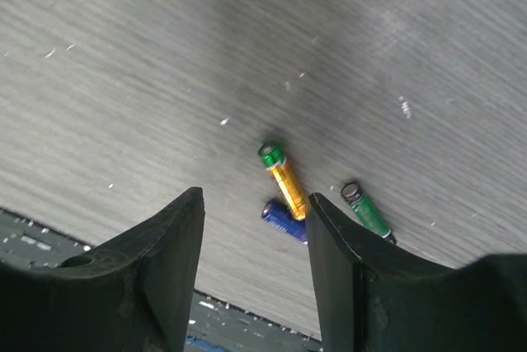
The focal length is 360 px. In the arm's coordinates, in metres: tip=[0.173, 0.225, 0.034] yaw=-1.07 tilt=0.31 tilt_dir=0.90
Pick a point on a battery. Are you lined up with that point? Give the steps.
Battery: at (272, 154)
Spot straight below the gripper: (261, 162)
Offset right in the picture: about 0.006 m
Offset up in the picture: about 0.008 m
Picture right, in the arm's axes = (cos(yaw), sin(yaw)) = (cos(-1.07), sin(-1.07)) = (0.480, -0.877)
Picture up, in the arm's axes = (-sin(yaw), cos(yaw)) = (0.877, 0.480)
Move = offset right * picture right + offset up * picture up = 0.006 * (0.480, -0.877) + 0.008 * (0.877, 0.480) = (0.010, -0.001) m
Target = tip + move = (0.173, 0.225) + (0.010, -0.001) = (0.183, 0.224) m
Distance to move = sqrt(0.010^2 + (-0.001)^2) = 0.010 m
Lined up (within 0.02 m)? 0.010 < 0.02, so yes
